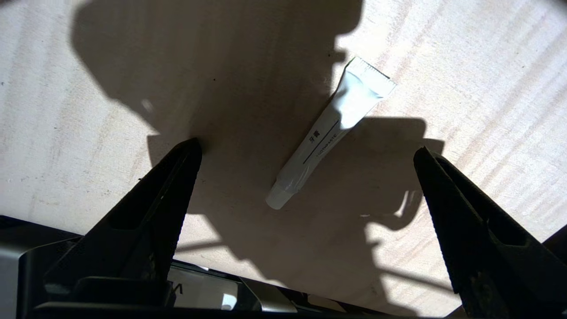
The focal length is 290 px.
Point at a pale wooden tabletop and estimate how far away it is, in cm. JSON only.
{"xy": [67, 133], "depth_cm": 11.8}
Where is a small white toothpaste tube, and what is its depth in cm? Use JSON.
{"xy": [327, 133], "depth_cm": 11.5}
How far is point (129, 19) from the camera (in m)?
0.094
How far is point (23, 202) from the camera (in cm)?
13.8
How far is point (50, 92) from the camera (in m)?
0.108
